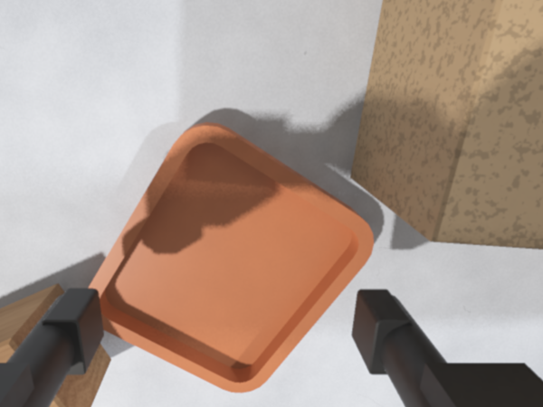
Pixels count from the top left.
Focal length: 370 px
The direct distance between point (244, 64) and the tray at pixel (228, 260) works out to 8 centimeters.
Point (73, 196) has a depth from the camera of 14 centimeters.
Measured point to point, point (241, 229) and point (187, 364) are 7 centimeters apart.
